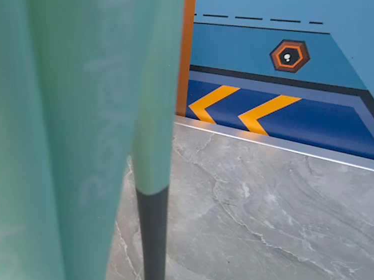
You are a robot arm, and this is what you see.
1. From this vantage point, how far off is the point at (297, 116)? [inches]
24.1 inches
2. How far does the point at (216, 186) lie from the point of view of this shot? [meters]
0.522 meters
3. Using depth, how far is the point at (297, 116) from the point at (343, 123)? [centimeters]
5.7 centimeters
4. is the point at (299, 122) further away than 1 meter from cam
no
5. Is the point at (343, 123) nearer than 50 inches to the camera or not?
yes
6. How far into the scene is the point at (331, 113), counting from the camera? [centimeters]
59.3 centimeters
